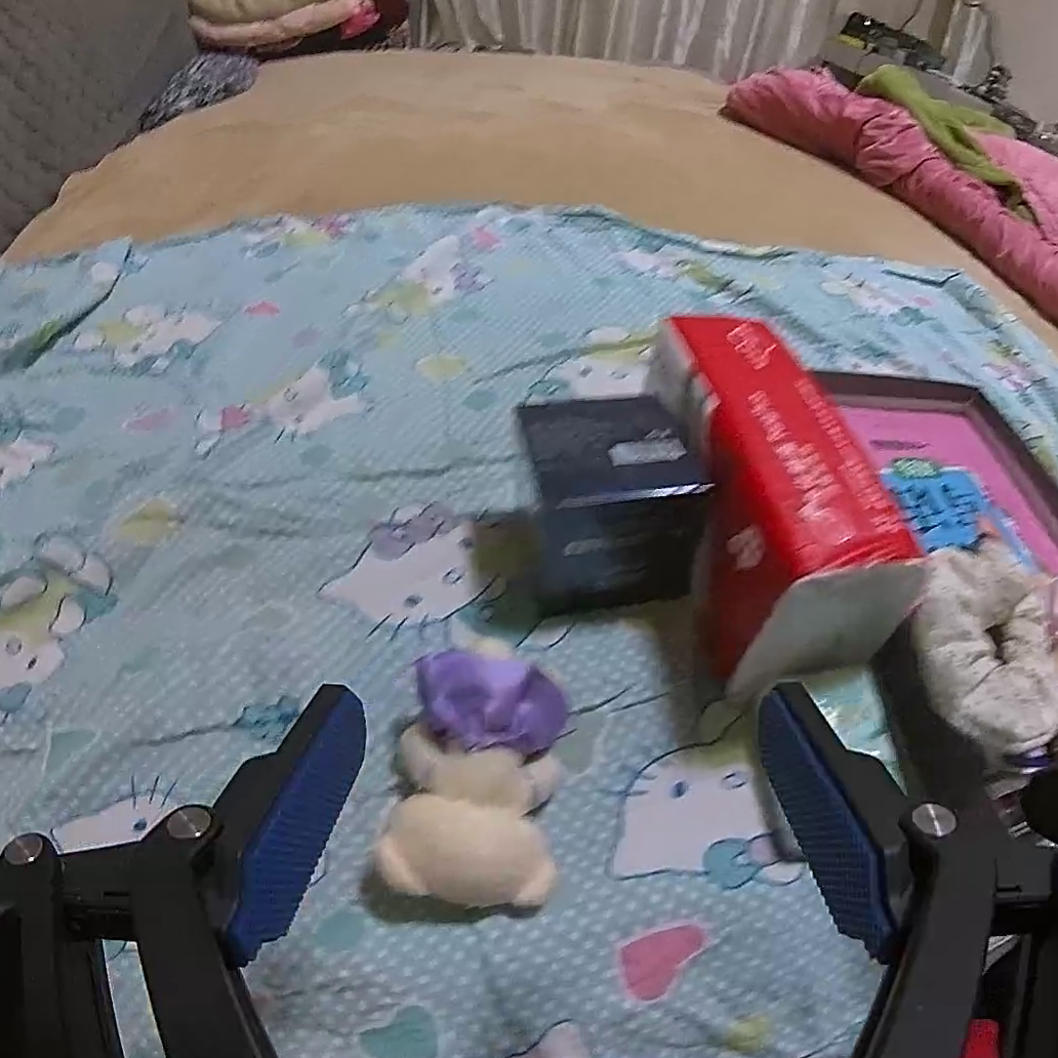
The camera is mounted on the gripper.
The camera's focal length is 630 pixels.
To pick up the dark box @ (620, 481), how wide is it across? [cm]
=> I'd say 7.4cm.
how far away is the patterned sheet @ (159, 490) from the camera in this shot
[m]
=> Roughly 0.294m.
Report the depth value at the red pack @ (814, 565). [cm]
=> Looks like 21.2cm.
